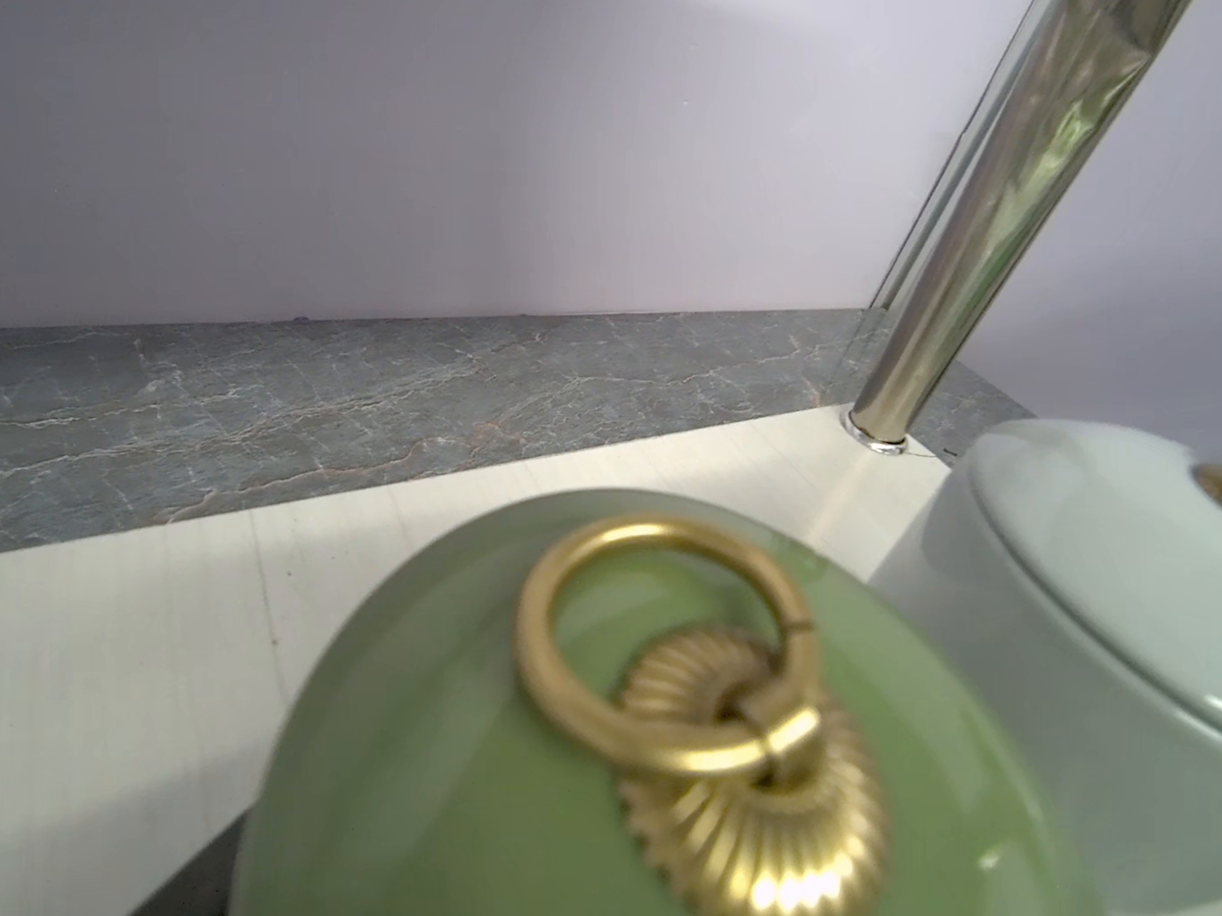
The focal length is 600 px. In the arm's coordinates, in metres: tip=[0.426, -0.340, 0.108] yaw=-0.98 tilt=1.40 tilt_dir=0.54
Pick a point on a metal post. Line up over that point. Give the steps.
Metal post: pixel (1110, 4)
Spot straight below the gripper: (554, 876)
Error right in the image ~ 0.118 m
Error up in the image ~ 0.158 m
Image right, in the arm's axes = (cos(yaw), sin(yaw)) = (cos(-0.98), sin(-0.98)) = (0.557, -0.830)
Image up, in the arm's axes = (-sin(yaw), cos(yaw)) = (0.830, 0.557)
Move = error right * image right + error up * image up = 0.118 * (0.557, -0.830) + 0.158 * (0.830, 0.557) = (0.197, -0.010) m
New position = tip + move = (0.426, -0.340) + (0.197, -0.010) = (0.623, -0.350) m
Length of the move = sqrt(0.197**2 + (-0.010)**2) = 0.197 m
Lined up to begin with (within 0.02 m)? 0.197 >= 0.02, so no
